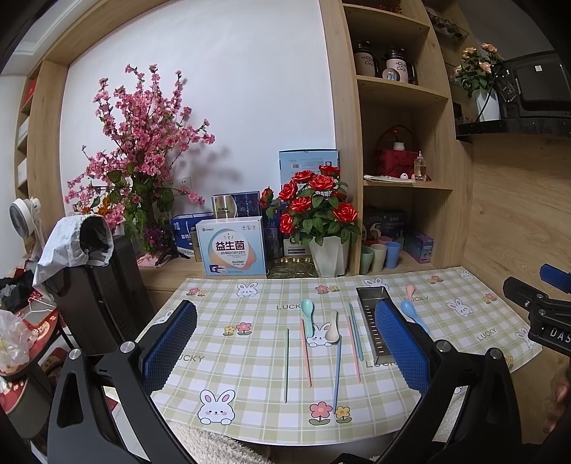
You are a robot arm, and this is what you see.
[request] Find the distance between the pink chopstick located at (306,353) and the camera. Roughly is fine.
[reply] 18 in
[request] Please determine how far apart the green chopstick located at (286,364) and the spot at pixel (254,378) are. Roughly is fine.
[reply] 3 in
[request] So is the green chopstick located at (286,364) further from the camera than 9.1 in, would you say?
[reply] Yes
